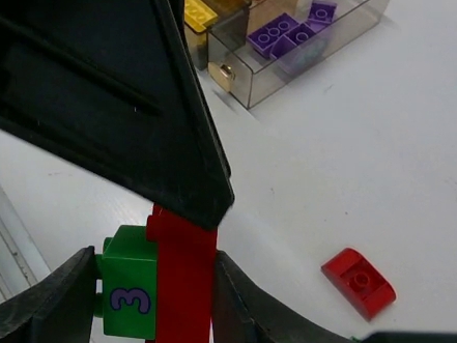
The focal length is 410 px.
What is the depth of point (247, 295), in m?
0.10
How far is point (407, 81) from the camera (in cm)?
47.3
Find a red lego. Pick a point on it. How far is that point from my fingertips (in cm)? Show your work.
Where the fingertips would meet: at (152, 259), depth ≈ 14.9 cm
Red lego: at (368, 290), depth ≈ 36.5 cm
Ahead = object depth - fingertip depth = 36.5 - 14.9 = 21.6 cm
Right of the fingertips ≈ 18.6 cm
Down from the fingertips ≈ 5.6 cm
Straight-line distance = √(ahead² + right² + down²) = √(21.6² + 18.6² + 5.6²) = 29.0 cm
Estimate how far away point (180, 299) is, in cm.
13.8
